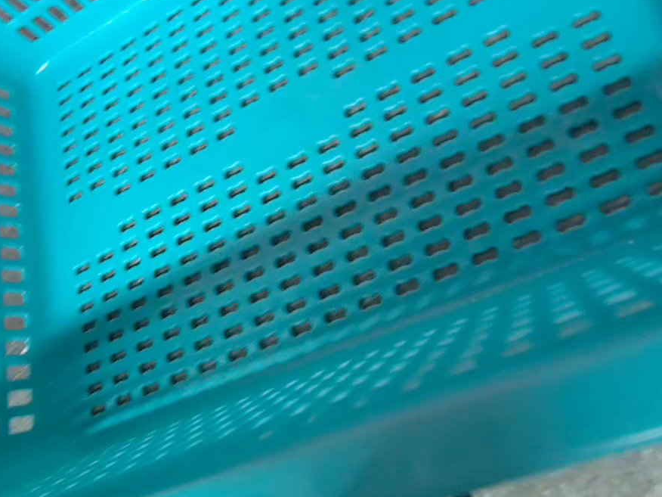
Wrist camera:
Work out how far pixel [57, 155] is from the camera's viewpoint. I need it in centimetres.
28.0 centimetres.
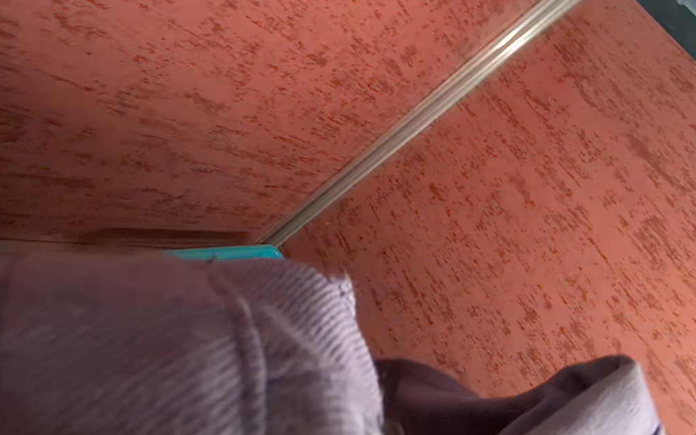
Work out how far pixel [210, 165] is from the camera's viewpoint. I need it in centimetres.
74.9 centimetres.
